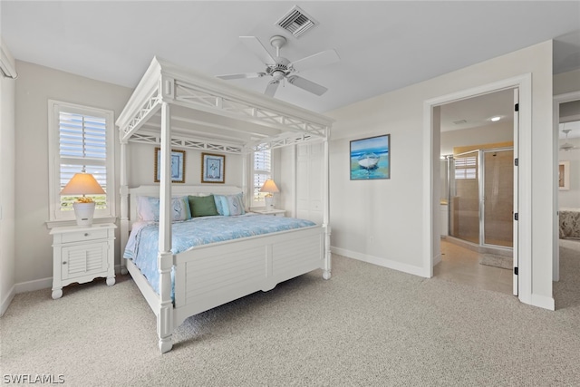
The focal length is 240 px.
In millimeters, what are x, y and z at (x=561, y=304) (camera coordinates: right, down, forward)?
(2941, 1208, 2629)

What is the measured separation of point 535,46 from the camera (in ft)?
8.57

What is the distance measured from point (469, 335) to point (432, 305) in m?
0.53

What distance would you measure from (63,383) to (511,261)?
19.4ft

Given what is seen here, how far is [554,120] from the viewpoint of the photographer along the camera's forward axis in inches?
125

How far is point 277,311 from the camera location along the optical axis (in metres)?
2.51

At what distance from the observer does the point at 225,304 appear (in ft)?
8.79

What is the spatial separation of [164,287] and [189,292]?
0.77ft

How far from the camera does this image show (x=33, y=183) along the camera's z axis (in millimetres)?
2986

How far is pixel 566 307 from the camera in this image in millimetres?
2562

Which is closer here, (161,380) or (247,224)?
(161,380)

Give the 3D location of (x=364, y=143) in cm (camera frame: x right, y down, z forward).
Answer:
(130, -87, 422)

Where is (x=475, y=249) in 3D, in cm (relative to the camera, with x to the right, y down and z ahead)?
(385, 117, 504)

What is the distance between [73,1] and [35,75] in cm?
168

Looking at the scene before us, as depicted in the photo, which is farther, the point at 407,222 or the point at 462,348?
the point at 407,222

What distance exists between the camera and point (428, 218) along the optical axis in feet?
11.3

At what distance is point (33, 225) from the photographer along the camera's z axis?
299 cm

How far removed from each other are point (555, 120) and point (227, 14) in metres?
4.20

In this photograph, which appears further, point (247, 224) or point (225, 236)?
point (247, 224)

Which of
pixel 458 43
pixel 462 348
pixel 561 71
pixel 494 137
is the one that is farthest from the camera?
pixel 494 137

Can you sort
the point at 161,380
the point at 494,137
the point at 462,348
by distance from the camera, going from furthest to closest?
1. the point at 494,137
2. the point at 462,348
3. the point at 161,380

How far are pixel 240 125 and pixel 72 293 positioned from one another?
11.8 feet

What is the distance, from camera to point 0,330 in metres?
2.12
